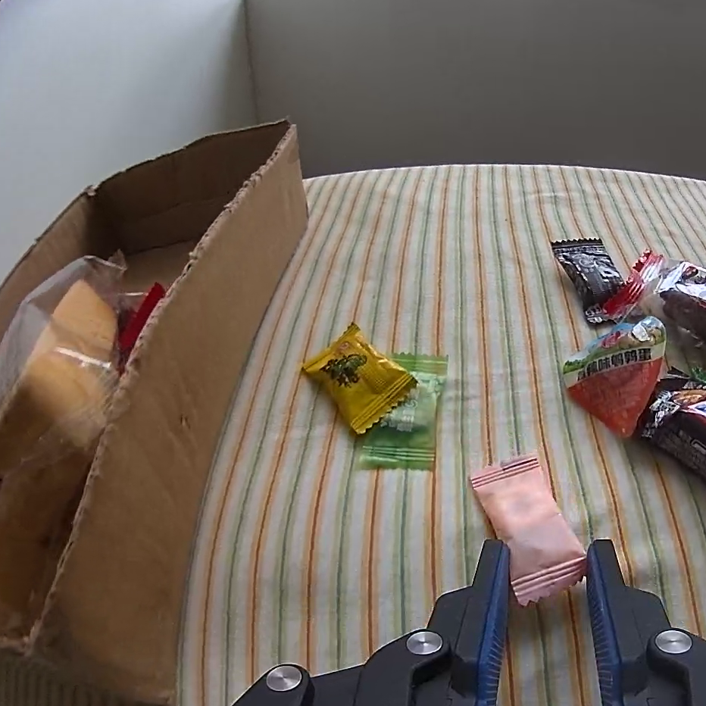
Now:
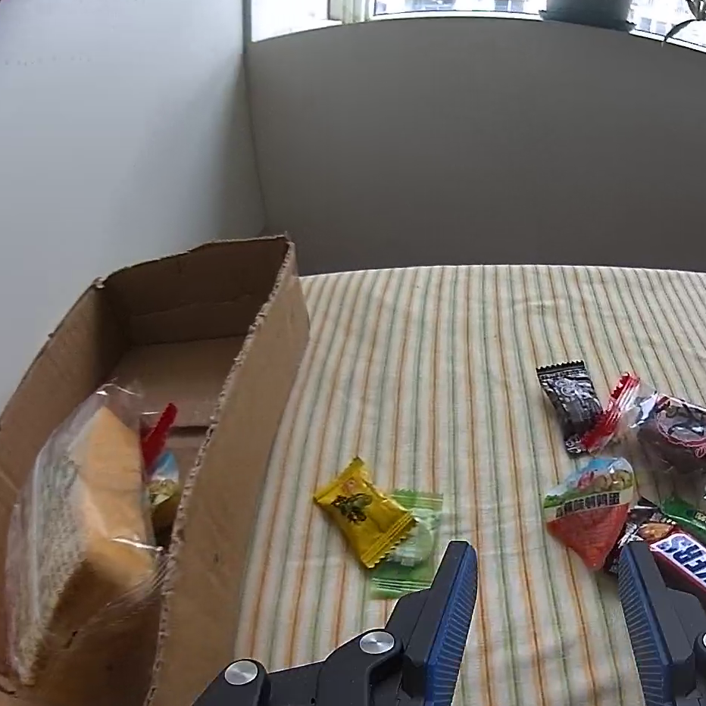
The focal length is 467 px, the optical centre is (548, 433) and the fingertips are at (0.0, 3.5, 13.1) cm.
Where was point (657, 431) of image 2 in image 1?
[687, 296]
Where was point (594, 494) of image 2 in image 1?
[622, 351]
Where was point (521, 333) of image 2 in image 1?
[533, 218]
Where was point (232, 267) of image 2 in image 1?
[229, 158]
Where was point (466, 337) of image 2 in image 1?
[475, 220]
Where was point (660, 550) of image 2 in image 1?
[700, 411]
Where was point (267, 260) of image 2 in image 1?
[266, 144]
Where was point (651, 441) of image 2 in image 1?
[679, 308]
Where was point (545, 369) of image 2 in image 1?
[561, 243]
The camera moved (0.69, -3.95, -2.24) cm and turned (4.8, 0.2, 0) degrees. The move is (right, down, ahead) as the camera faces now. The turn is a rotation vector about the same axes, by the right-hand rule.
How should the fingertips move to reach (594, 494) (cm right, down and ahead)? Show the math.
Match in image 1: (622, 351)
Lens distortion: small
Corrected for the turn = (622, 351) rotated by (-4.8, -0.2, 0) degrees = (620, 391)
Shift in y = 391 - 494 = -103 px
Pixels from centre = 391 - 433 = -42 px
Depth = (focal length * move down - pixels from centre * move ahead) / shift = (467 * (-3.95) - (-42) * (-2.24)) / (-103) = (-1844.65 - 94.08) / (-103) = -1938.73 / (-103) = 18.8 cm
Right of the camera = (x - centre x) * depth / focal length = (594 - 548) * 18.8 / 467 = 1.9 cm
Down from the camera = (y - centre y) * depth / focal length = (494 - 433) * 18.8 / 467 = 2.5 cm
From the fingertips = (right, down, depth) - fingertips = (1.9, 2.5, 18.8) - (0.0, 3.5, 13.1) = (1.9, -1.0, 5.7) cm
Between the fingers? no
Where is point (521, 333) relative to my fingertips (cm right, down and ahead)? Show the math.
Match in image 1: (533, 218)
Lens distortion: too large to triangulate
Estimated depth ~ 27.2 cm
Right of the camera = (x - centre x) * depth / focal length = (521 - 548) * 27.2 / 467 = -1.6 cm
Down from the camera = (y - centre y) * depth / focal length = (333 - 433) * 27.2 / 467 = -5.8 cm
From the fingertips = (right, down, depth) - fingertips = (-1.6, -5.8, 27.2) - (0.0, 3.5, 13.1) = (-1.6, -9.3, 14.1) cm
Between the fingers? no
